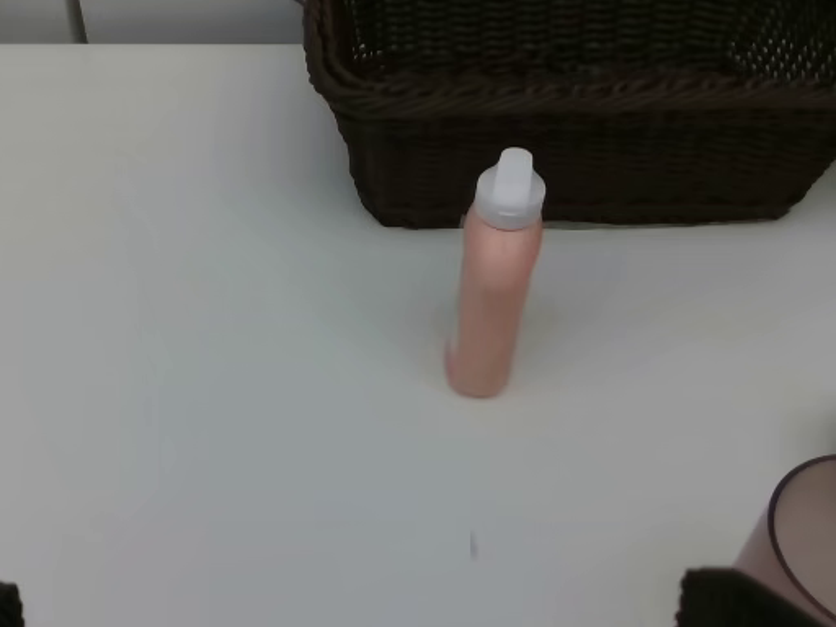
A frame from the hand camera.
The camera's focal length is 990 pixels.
**If the mauve cup at 791,547 stays put and the pink bottle at 503,219 is nudged sideways toward it, is the pink bottle at 503,219 nudged right or left?**
Right

**To spot the mauve cup at 791,547 near the beginning of an edge-to-edge sweep of the photo, should the sweep begin at the right or left edge?**
Right

